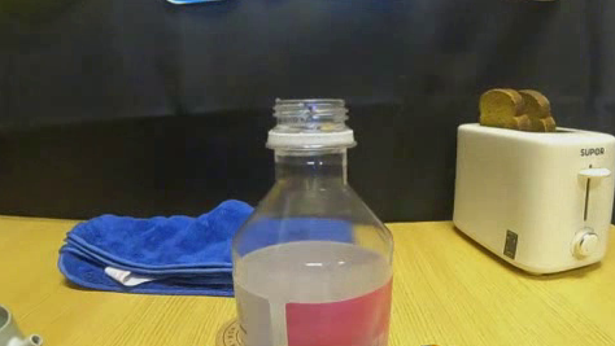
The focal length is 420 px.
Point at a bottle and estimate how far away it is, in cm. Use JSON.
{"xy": [313, 241], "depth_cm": 12.1}
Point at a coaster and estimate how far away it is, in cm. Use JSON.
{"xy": [226, 341], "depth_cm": 27.4}
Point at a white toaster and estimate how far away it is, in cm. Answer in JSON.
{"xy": [532, 176], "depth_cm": 36.2}
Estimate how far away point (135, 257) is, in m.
0.396
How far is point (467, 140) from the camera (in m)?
0.496
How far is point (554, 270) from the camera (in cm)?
35.9
